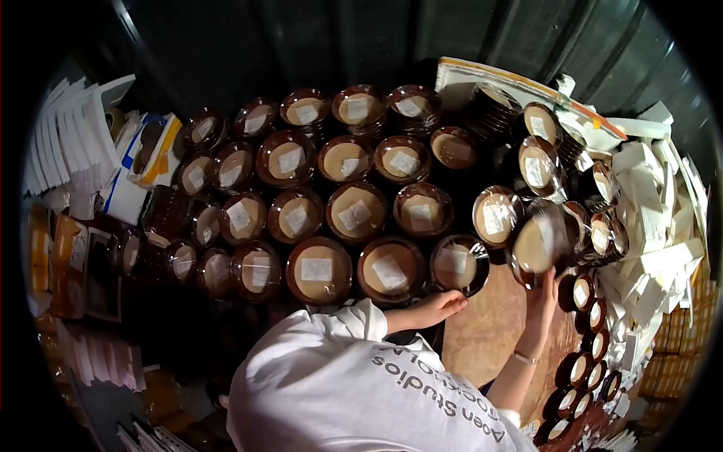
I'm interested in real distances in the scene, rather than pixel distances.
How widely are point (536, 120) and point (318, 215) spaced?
0.66 metres

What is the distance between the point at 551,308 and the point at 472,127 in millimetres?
498

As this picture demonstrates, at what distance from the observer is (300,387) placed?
14.5cm

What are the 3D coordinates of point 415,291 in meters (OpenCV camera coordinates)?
(0.087, 0.130, 0.461)

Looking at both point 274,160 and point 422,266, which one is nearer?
point 422,266

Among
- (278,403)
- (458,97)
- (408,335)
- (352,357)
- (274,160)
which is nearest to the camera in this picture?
(278,403)

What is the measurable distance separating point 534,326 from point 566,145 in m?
0.55

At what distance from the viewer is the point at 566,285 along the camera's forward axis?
25.15 inches

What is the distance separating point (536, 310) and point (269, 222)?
1.959ft

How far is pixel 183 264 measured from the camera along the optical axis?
524mm

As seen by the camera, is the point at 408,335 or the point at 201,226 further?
the point at 201,226

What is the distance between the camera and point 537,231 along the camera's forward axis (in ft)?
1.01

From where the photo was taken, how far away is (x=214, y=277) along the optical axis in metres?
0.50

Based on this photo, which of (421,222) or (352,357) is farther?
(421,222)

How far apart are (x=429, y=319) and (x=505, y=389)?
20.9 centimetres

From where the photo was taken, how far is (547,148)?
0.42m

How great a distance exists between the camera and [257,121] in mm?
558

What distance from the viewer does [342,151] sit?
0.59m

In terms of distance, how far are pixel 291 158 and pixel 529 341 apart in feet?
2.11

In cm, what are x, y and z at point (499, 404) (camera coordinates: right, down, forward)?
(23.0, 31.9, 27.9)

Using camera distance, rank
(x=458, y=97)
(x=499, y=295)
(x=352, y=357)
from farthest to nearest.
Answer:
(x=499, y=295) > (x=458, y=97) > (x=352, y=357)

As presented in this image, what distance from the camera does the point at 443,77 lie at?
53.3 cm

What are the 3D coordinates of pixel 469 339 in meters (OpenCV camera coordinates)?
(0.303, 0.348, 0.617)
